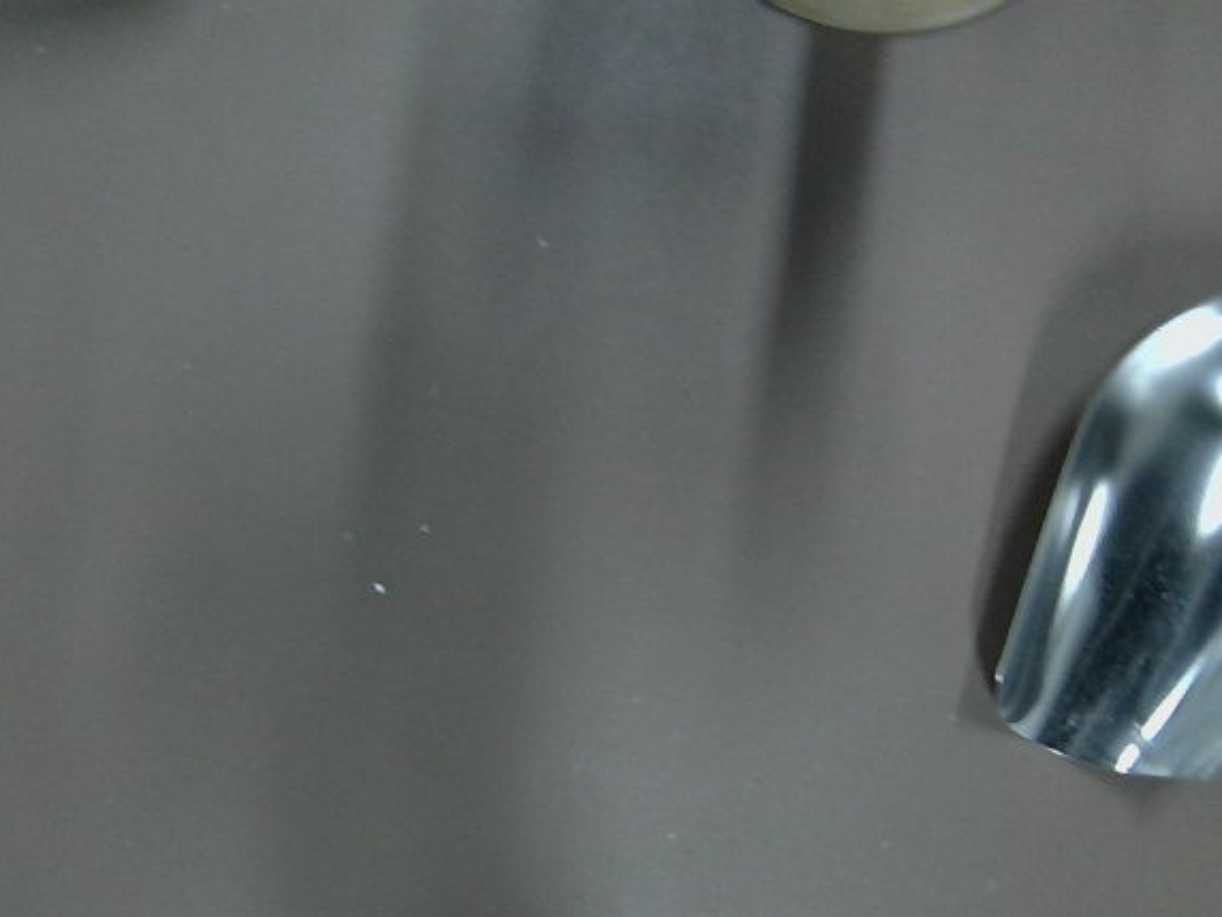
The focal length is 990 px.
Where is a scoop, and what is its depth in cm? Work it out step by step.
Pixel: (1135, 661)
Endpoints: (1133, 349), (1133, 774)
Size in the image = 774 - 349 = 425 px
Physical size ≈ 12.7 cm
Distance from the camera = focal length · physical size / size in the image = 990 · 12.7 / 425 = 29.6 cm
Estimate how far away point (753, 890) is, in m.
0.310
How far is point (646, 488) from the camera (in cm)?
30.9
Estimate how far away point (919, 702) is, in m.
0.310
